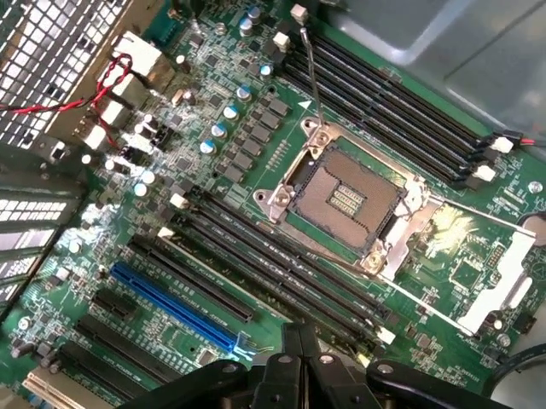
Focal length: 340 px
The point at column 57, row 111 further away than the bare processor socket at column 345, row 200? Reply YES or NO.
NO
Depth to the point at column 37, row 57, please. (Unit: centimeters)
15.1 centimeters
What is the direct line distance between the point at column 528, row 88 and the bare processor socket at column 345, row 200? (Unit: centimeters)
11.2 centimeters
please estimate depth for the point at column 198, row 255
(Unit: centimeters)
21.4 centimeters
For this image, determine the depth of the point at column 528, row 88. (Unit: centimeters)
17.2 centimeters
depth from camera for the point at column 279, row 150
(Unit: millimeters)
217 millimeters
